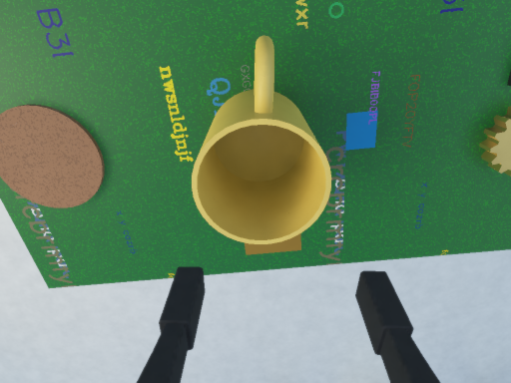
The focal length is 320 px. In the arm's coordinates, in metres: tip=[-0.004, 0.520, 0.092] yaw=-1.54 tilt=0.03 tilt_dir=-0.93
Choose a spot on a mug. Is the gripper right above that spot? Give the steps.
Mug: pixel (260, 164)
Going straight down, the gripper lands at: (265, 148)
Offset right in the picture ≈ -0.003 m
Offset up in the picture ≈ -0.014 m
Picture right, in the arm's axes = (cos(yaw), sin(yaw)) = (cos(-1.54), sin(-1.54)) = (0.031, -1.000)
Picture up, in the arm's axes = (-sin(yaw), cos(yaw)) = (1.000, 0.031)
Move = offset right × picture right + offset up × picture up = -0.003 × (0.031, -1.000) + (-0.014) × (1.000, 0.031) = (-0.014, 0.003) m
New position = tip + move = (-0.004, 0.520) + (-0.014, 0.003) = (-0.018, 0.523) m
Length of the move = √((-0.014)² + 0.003²) = 0.014 m
Lined up (within 0.02 m)? 0.014 < 0.02, so yes
